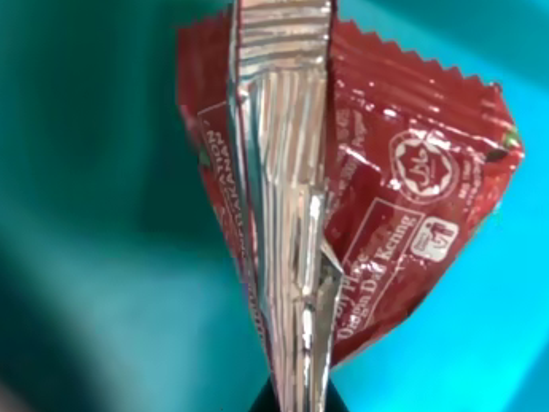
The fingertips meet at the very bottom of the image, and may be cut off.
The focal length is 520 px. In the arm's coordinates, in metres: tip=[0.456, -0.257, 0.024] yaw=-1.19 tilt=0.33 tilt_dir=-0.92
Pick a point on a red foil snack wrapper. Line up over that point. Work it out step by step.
Red foil snack wrapper: at (403, 199)
Going straight down, the gripper lands at: (259, 318)
Gap right in the picture ≈ 0.014 m
Gap up in the picture ≈ 0.041 m
Picture right, in the arm's axes = (cos(yaw), sin(yaw)) = (cos(-1.19), sin(-1.19)) = (0.372, -0.928)
Picture up, in the arm's axes = (-sin(yaw), cos(yaw)) = (0.928, 0.372)
Move = gap right × picture right + gap up × picture up = 0.014 × (0.372, -0.928) + 0.041 × (0.928, 0.372) = (0.043, 0.002) m
Target = tip + move = (0.456, -0.257) + (0.043, 0.002) = (0.499, -0.255) m
Distance to move = √(0.043² + 0.002²) = 0.043 m
Already lined up (within 0.02 m)? 0.043 ≥ 0.02, so no
